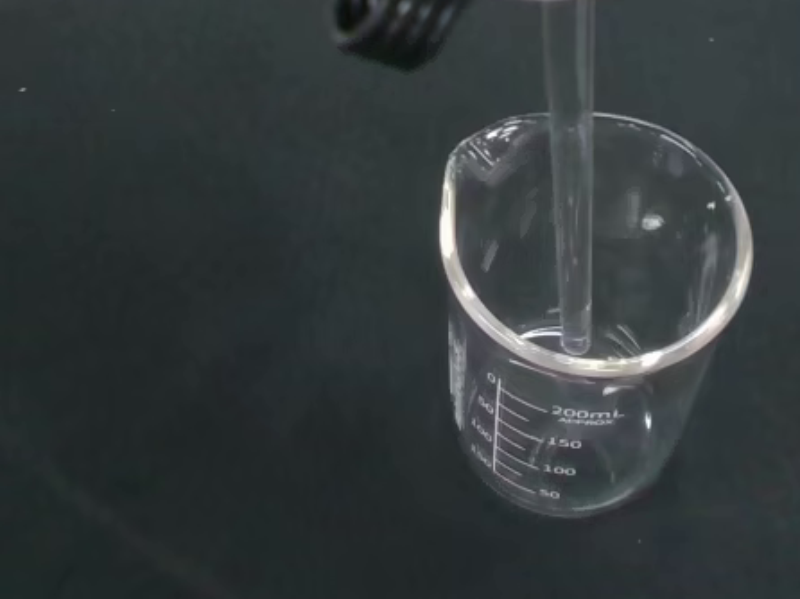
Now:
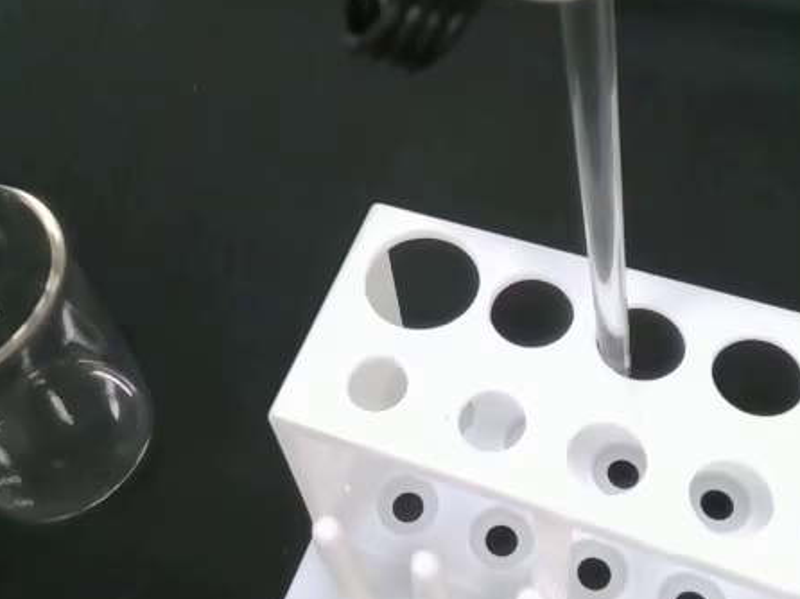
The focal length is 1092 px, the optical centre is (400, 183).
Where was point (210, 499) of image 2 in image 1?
[745, 548]
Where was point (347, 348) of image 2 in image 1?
out of view
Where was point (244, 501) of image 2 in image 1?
[788, 563]
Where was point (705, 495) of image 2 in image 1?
out of view
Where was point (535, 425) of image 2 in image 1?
out of view
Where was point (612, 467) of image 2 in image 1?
out of view
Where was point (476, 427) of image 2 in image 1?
out of view
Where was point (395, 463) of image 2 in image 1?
out of view
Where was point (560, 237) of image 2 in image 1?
out of view
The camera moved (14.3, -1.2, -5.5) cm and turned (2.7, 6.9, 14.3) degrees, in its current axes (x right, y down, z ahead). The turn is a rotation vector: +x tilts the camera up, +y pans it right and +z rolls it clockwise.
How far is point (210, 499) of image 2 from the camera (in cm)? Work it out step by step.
Same point in image 1: (745, 548)
Lens distortion: small
Without the rotation = (745, 548) rotated by (-2.7, -6.9, -14.3) degrees = (693, 513)
Disparity in x = 693 - 210 = 483 px
Pixels from centre = 693 - 400 = 293 px
Depth = (focal length × move right - pixels from centre × move ahead) / disparity = (1092 × 14.3 - 293 × (-5.5)) / 483 = (15615.6 - (-1611.5)) / 483 = 17227.1 / 483 = 35.7 cm
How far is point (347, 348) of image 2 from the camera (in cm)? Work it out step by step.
Same point in image 1: out of view, so can't triangulate
Estimated depth ≈ 28.8 cm
